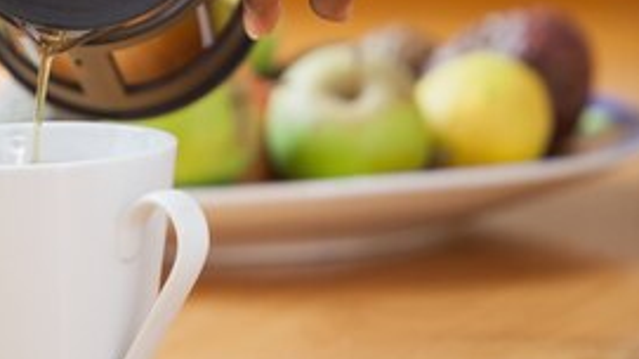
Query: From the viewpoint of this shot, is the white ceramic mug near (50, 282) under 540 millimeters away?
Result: No.
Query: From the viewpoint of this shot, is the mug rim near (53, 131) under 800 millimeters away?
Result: No.
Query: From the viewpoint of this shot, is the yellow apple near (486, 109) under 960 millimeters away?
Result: No.
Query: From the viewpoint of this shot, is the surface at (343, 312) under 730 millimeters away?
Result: No.
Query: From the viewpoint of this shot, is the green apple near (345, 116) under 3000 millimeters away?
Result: Yes.
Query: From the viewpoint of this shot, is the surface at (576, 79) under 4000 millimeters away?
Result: Yes.
